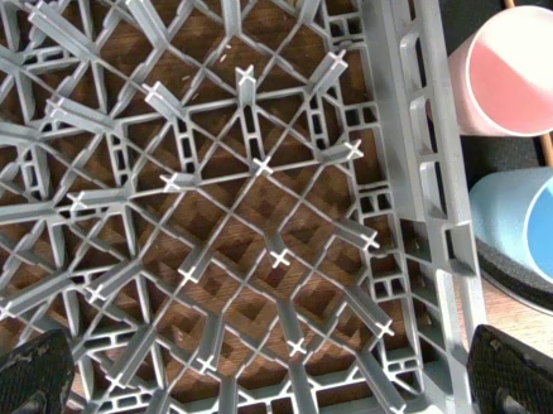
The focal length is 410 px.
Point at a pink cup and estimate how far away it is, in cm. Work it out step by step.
Location: (518, 65)
Edge pixels: (518, 6), (518, 135)
Size in the image = 135 − 6 = 129 px
True size ≈ 7.6 cm
Distance = focal length × true size ÷ size in the image = 410 × 7.6 ÷ 129 = 24.2 cm
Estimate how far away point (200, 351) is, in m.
0.279
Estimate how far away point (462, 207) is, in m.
0.232
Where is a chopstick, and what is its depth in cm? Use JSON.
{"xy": [548, 152], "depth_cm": 32.9}
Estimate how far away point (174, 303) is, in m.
0.320
